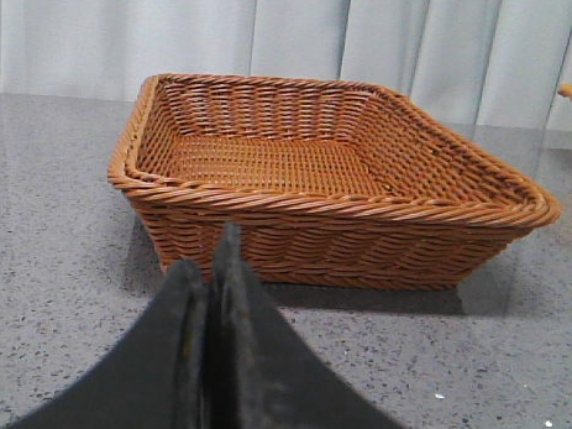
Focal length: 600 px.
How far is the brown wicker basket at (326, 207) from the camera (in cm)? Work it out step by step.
True size ≈ 24.0 cm
Edges: (108, 170), (553, 196)
Apparent size = sqrt((553 - 108)^2 + (196 - 170)^2) = 446 px
Depth = focal length * true size / apparent size = 600 * 24.0 / 446 = 32.3 cm
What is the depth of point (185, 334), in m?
0.09
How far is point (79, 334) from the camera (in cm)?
29.2
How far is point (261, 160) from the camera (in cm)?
54.3
